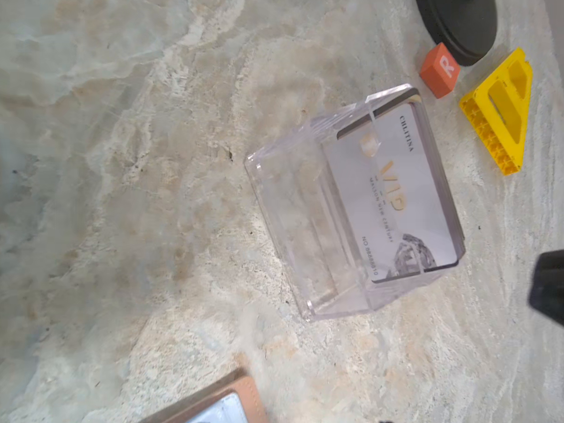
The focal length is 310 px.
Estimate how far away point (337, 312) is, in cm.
21.6
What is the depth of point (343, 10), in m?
0.245
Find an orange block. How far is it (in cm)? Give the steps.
Pixel: (439, 73)
Edges: (427, 54), (453, 88)
Size in the image = sqrt((453 - 427)^2 + (88 - 54)^2) = 43 px
True size: about 3.7 cm
Depth = focal length * true size / size in the image = 310 * 3.7 / 43 = 26.7 cm
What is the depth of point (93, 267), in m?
0.148
